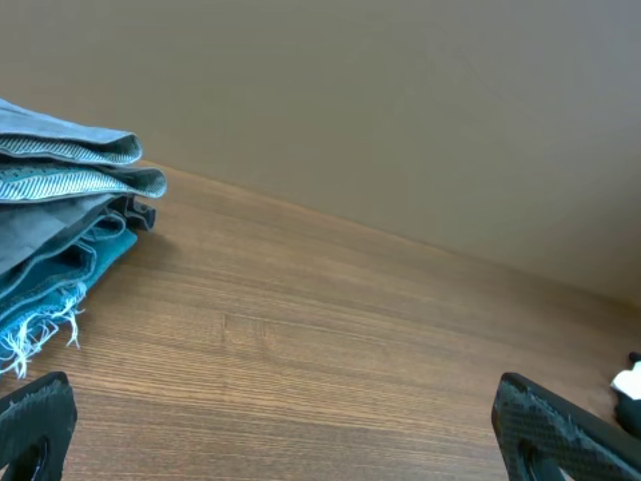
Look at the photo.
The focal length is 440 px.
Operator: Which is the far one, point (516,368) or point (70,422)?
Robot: Of point (516,368) and point (70,422), the more distant from the viewpoint is point (516,368).
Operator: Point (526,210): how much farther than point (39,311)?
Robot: Relative to point (39,311), point (526,210) is further back by 0.490 m.
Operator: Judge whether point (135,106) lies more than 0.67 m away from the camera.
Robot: No
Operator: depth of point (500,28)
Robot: Point (500,28) is at a depth of 0.553 m.
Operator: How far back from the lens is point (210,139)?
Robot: Point (210,139) appears at a camera distance of 0.569 m.
